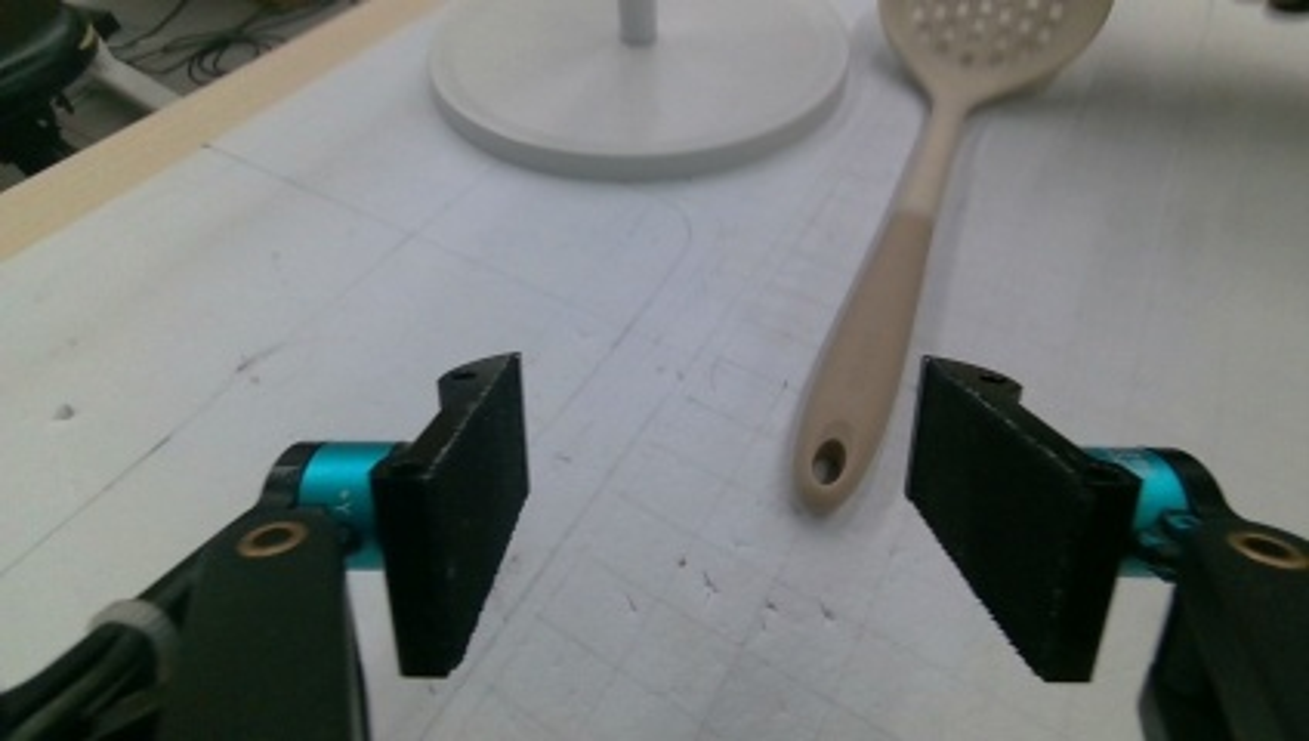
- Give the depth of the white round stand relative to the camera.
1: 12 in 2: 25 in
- 1
